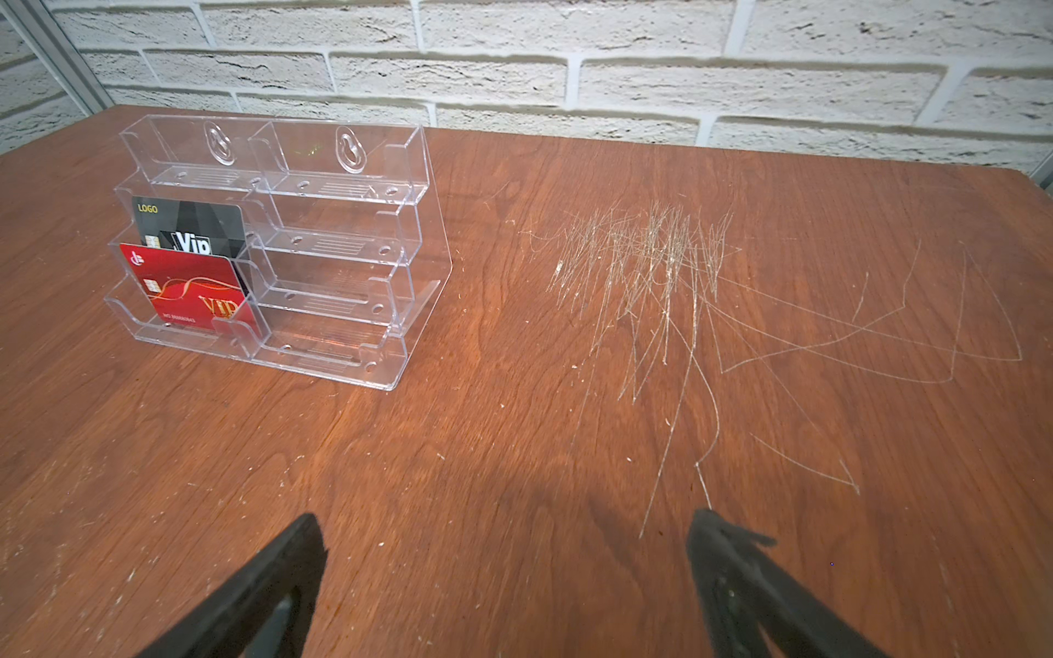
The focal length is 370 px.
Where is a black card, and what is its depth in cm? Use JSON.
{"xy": [192, 227], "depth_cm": 21.5}
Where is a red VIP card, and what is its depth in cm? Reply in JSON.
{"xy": [192, 286], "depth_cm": 22.7}
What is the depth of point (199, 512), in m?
0.177
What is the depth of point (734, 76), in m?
0.342
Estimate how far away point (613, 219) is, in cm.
29.2
